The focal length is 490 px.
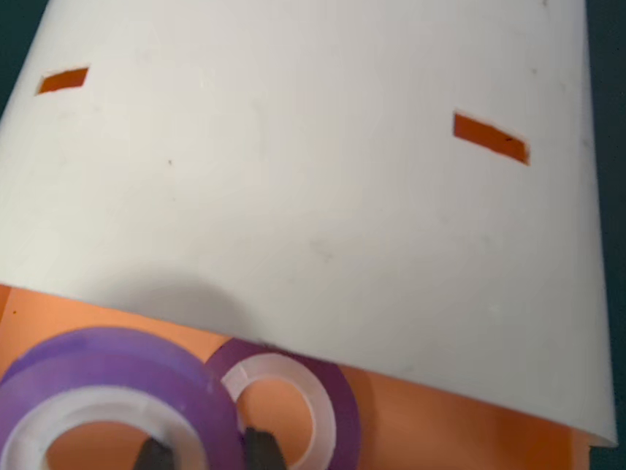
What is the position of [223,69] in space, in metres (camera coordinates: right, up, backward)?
(-0.022, 0.039, -0.119)

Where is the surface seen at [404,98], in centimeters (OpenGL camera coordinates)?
(2.0, 3.1, -12.6)

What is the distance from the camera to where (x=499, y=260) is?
125mm

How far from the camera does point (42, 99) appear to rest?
12.4cm

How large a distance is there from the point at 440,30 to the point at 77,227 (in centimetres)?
10.2

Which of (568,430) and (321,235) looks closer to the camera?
(321,235)

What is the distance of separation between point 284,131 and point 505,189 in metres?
0.053

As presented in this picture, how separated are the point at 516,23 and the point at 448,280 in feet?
0.241

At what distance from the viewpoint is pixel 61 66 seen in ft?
0.415

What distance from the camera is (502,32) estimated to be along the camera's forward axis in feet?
0.473

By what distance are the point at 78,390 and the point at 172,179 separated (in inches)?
1.91

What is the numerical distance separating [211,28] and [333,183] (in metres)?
0.050

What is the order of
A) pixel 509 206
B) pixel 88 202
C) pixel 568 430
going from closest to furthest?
pixel 88 202
pixel 509 206
pixel 568 430

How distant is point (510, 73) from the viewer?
0.142 metres

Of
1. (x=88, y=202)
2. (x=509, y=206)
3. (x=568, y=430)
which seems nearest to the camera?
(x=88, y=202)

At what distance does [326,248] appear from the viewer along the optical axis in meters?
0.110

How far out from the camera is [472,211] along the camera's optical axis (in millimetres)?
125

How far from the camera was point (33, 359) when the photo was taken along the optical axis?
8.1 cm

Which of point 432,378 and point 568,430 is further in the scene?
point 568,430

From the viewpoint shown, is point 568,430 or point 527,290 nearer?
point 527,290

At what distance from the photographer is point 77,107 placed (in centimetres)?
11.9

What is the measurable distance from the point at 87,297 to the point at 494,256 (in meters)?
0.091

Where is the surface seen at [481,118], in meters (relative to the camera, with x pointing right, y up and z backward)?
(0.039, 0.027, -0.133)
